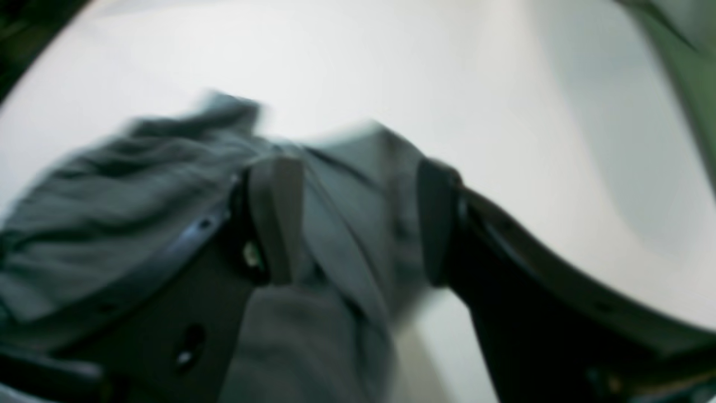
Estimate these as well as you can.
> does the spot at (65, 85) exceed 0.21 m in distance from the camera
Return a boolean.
True
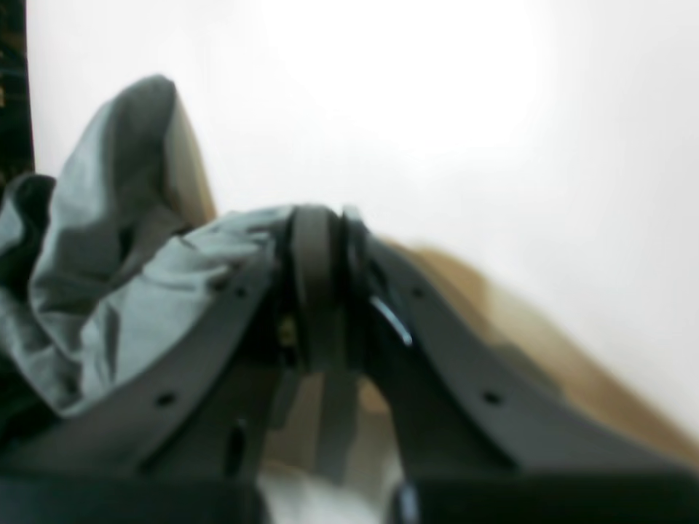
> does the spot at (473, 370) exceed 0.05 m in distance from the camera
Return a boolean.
True
